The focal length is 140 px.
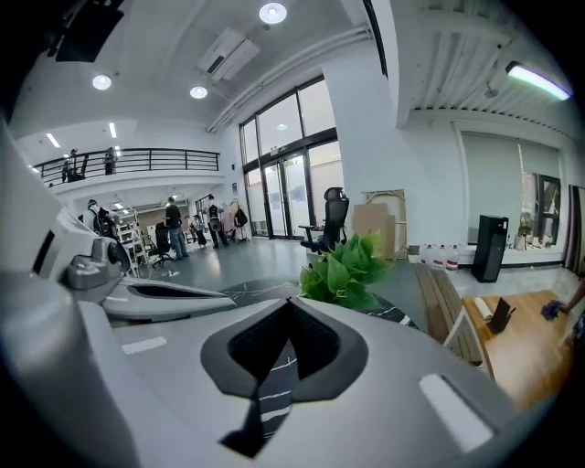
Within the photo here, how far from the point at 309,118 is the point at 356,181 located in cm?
215.6

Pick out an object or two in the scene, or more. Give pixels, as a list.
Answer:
- plant [345,270]

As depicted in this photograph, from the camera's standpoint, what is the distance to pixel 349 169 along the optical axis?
254.2cm

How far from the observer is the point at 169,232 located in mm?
3268

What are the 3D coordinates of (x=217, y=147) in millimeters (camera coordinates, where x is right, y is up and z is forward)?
(-3036, 3398, 4648)

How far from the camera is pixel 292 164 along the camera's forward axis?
11.793 feet

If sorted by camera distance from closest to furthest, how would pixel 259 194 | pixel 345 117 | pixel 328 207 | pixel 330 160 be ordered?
pixel 328 207
pixel 345 117
pixel 330 160
pixel 259 194

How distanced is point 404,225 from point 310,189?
2287mm

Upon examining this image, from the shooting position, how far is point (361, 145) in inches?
90.28

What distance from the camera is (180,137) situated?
3545mm

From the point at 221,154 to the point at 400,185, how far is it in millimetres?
5878

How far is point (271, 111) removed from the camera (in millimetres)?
3527

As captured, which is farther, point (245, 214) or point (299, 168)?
point (245, 214)

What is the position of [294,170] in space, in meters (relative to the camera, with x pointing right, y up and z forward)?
(0.060, 1.693, 3.608)

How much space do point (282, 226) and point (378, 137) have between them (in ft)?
10.87

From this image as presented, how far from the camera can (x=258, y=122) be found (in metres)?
3.88

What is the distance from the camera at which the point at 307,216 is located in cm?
368.3

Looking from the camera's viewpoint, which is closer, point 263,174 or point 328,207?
point 328,207
